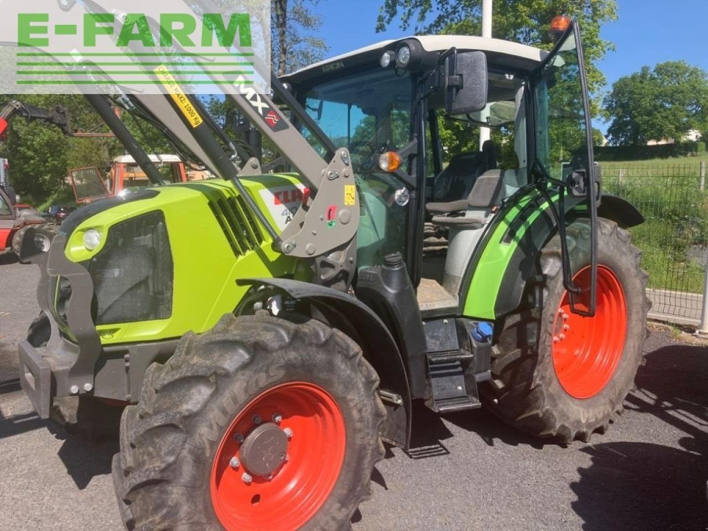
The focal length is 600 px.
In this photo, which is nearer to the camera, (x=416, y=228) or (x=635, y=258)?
(x=416, y=228)

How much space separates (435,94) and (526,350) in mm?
1603

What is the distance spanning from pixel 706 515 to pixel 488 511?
43.3 inches

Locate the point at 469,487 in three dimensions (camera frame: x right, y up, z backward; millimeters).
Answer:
(645, -1240, -3355)

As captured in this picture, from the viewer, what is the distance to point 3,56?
14758 millimetres

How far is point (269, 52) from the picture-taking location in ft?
18.7

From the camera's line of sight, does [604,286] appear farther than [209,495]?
Yes

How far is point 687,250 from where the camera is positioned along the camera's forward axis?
8539 millimetres

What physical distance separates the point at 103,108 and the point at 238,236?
38.6 inches

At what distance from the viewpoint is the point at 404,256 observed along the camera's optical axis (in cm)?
351

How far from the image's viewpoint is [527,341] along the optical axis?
3613mm

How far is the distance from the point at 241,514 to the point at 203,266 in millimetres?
1143

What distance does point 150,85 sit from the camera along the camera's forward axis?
277cm

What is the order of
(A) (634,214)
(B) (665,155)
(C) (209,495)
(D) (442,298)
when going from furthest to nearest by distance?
(B) (665,155)
(A) (634,214)
(D) (442,298)
(C) (209,495)

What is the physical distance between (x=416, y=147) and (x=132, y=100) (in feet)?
5.02

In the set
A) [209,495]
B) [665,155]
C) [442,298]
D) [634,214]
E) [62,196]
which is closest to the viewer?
[209,495]

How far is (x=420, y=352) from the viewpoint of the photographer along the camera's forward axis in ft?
10.7

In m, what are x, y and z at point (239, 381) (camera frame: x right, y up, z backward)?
(-0.46, -0.47, -2.44)

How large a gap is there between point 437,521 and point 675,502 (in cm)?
130

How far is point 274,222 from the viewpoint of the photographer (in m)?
3.16

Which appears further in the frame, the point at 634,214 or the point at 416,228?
the point at 634,214

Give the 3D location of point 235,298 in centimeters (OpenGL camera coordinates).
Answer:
(-60, -17, -303)

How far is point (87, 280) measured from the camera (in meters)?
2.57
